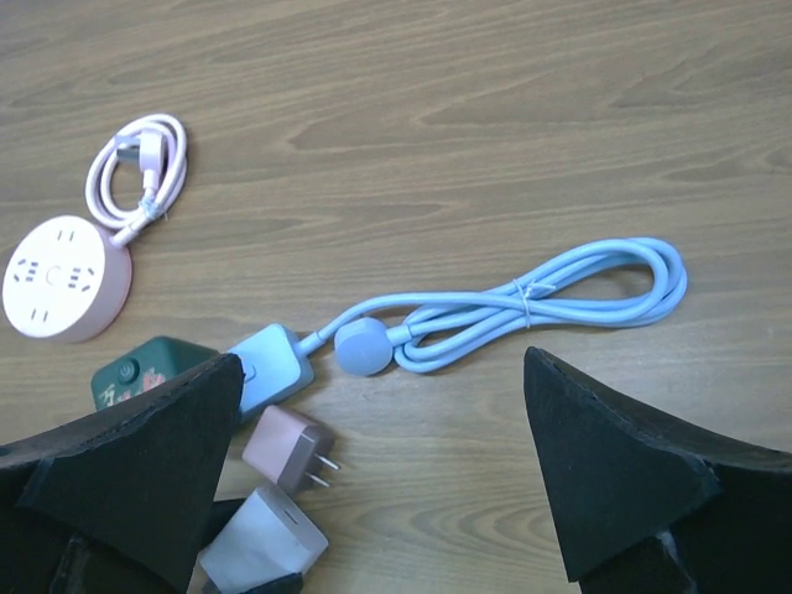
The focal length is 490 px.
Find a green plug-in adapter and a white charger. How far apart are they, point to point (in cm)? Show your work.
Green plug-in adapter: at (161, 359), depth ≈ 27.2 cm
White charger: at (67, 279), depth ≈ 37.8 cm
Difference in the image plane ≈ 13.5 cm
Depth difference = 37.8 − 27.2 = 10.6 cm
Straight-line distance = √(difference in the image plane² + depth difference²) = √(13.5² + 10.6²) = 17.2 cm
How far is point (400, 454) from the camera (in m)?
0.311
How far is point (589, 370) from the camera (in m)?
0.296
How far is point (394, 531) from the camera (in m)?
0.301
